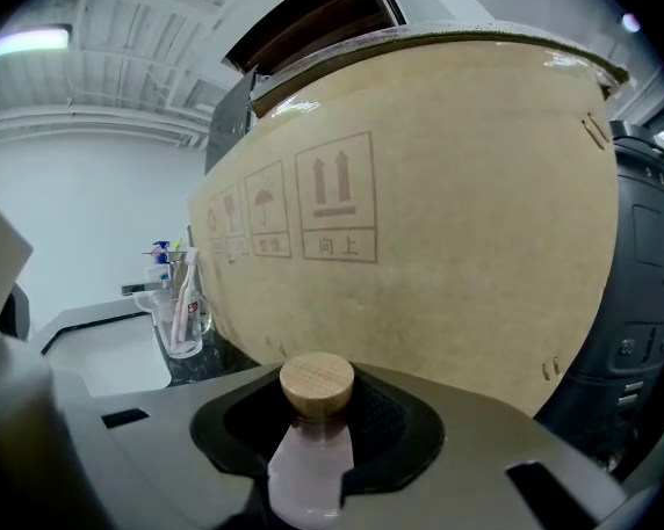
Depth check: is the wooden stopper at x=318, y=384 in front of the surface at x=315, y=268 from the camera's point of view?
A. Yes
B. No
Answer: A
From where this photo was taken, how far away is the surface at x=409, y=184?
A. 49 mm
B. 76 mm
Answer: B
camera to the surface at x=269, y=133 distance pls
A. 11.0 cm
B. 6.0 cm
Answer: A
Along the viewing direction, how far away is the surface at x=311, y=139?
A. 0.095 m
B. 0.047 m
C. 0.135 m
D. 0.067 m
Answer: A
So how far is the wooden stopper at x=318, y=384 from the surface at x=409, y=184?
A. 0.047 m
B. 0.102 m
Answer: B
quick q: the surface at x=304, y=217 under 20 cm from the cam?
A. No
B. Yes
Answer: B
